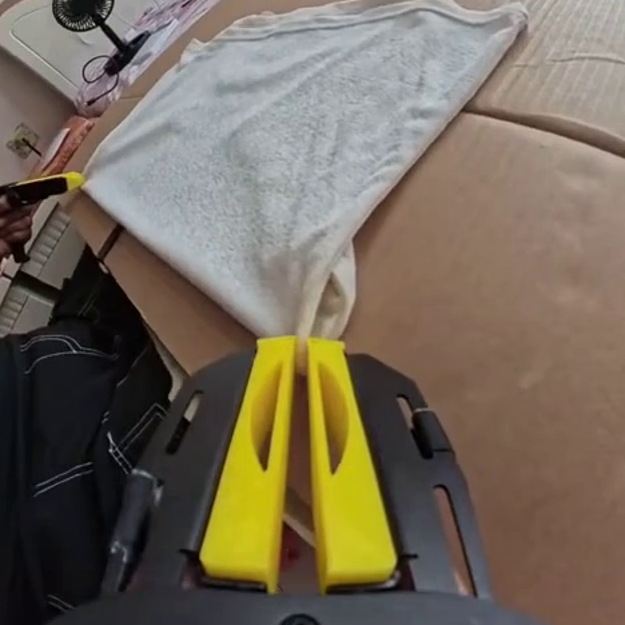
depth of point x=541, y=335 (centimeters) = 19.7
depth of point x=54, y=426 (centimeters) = 38.3
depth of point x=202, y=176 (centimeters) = 41.7
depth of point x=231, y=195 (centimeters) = 36.8
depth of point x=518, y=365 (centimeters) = 19.8
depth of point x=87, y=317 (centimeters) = 58.8
